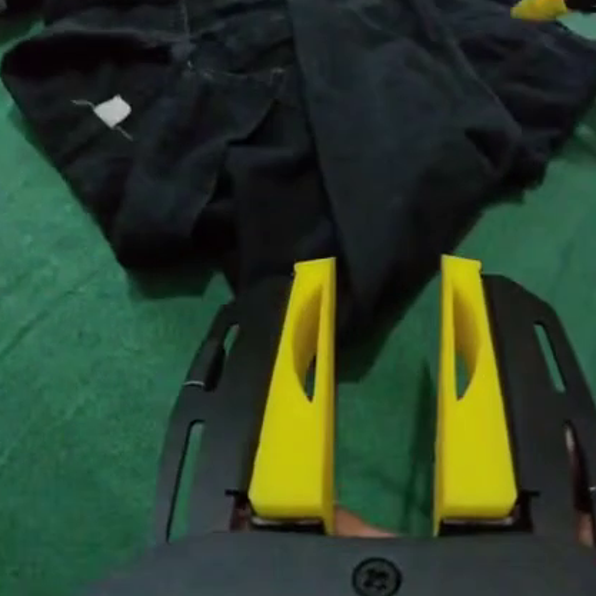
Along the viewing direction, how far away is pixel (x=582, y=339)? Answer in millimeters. 267 millimeters.
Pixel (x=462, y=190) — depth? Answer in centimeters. 26.8 centimeters.
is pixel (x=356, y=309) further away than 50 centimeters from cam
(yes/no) No.
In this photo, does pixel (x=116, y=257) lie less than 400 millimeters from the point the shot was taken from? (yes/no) Yes.
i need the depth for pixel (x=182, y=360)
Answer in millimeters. 227 millimeters.
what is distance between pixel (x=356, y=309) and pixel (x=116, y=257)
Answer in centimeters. 14.5 centimeters.
